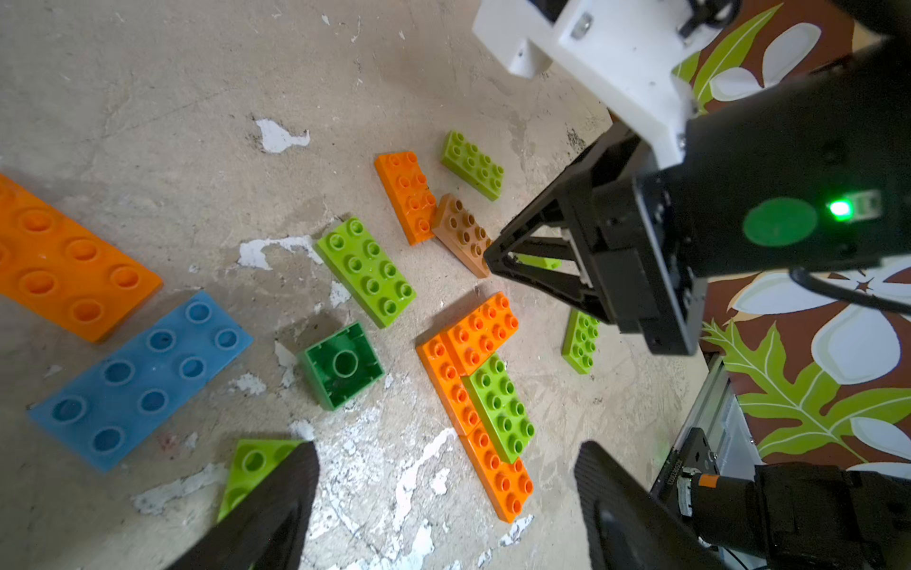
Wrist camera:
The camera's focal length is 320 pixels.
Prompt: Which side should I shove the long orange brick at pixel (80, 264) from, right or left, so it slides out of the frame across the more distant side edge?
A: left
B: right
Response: A

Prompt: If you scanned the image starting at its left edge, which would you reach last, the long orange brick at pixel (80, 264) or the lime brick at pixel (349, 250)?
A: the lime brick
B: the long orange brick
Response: A

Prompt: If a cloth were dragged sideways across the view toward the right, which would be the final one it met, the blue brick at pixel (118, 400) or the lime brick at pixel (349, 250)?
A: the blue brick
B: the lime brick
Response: B

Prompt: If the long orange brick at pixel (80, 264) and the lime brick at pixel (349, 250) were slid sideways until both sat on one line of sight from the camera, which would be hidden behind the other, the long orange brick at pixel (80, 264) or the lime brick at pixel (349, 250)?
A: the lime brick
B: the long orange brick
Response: A

